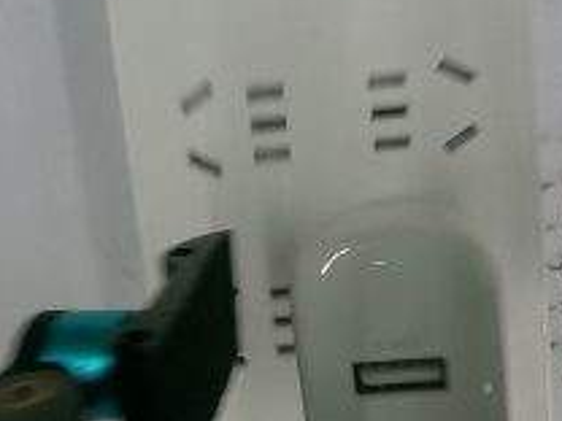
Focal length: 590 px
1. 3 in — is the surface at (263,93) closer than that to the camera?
No.
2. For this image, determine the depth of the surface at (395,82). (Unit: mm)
119
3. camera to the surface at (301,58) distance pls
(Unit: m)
0.120
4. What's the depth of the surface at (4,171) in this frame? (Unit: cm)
16.1
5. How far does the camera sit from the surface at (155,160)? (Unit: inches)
5.0
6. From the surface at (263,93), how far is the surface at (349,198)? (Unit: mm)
28
